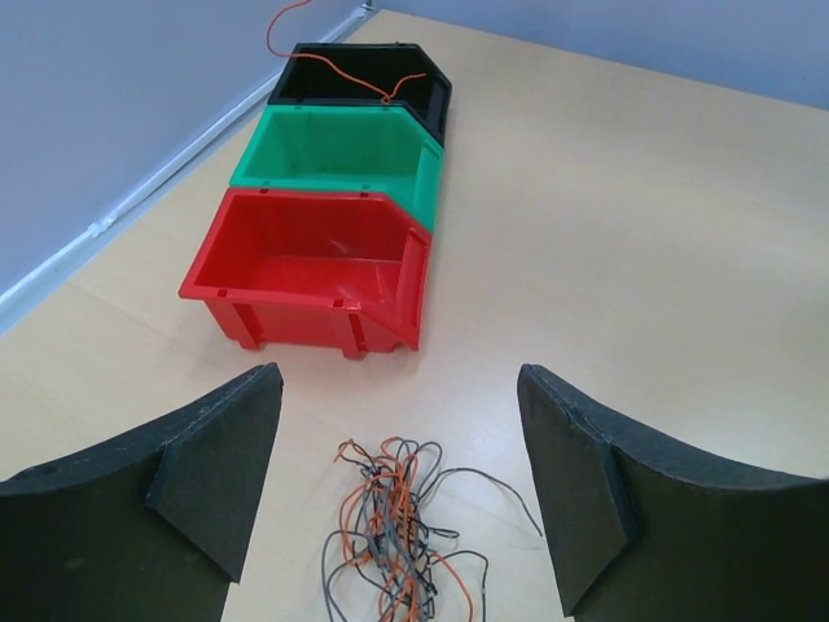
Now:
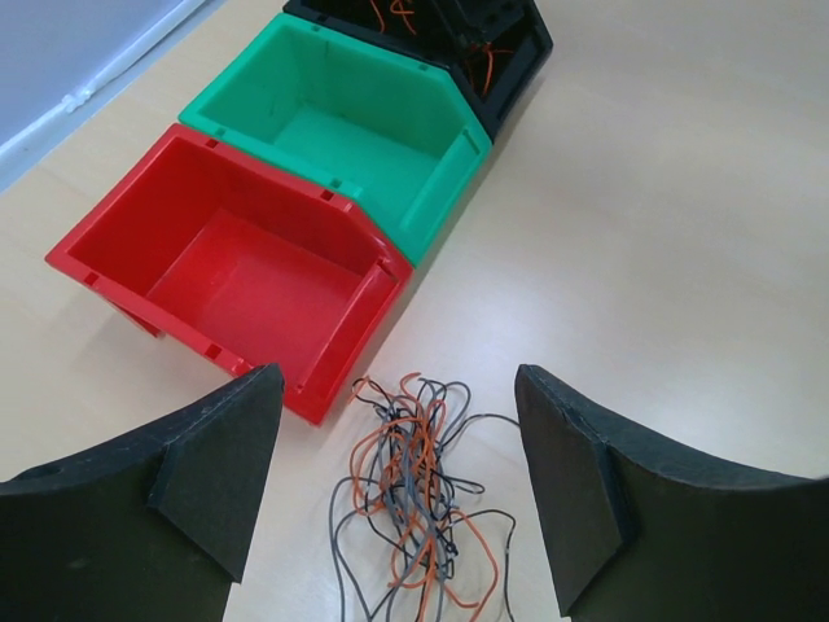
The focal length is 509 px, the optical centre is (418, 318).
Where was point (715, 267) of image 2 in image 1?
[645, 329]
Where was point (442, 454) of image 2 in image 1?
[419, 504]
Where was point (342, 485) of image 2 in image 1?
[332, 539]
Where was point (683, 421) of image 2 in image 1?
hidden
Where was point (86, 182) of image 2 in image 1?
[107, 293]
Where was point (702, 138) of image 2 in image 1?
[625, 224]
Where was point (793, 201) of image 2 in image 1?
[705, 270]
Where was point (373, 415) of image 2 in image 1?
[358, 476]
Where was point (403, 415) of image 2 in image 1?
[383, 471]
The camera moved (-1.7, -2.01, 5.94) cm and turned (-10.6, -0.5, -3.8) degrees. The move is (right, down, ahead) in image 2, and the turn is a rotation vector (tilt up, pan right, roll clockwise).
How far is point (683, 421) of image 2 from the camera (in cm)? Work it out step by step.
Same point in image 1: hidden, so can't triangulate
Depth by eye ≈ 32.2 cm
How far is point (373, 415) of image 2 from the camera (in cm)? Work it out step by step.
Same point in image 1: (358, 476)
Lens distortion: small
Without the rotation = (358, 476) rotated by (10.6, 0.5, 3.8) degrees = (358, 373)
Disparity in y = 373 - 415 = -42 px
Pixels from centre = 373 - 318 = 55 px
Depth = (focal length · move down - pixels from centre · move ahead) / disparity = (509 · (-2.01) - 55 · 5.94) / (-42) = (-1023.09 - 326.7) / (-42) = -1349.79 / (-42) = 32.1 cm
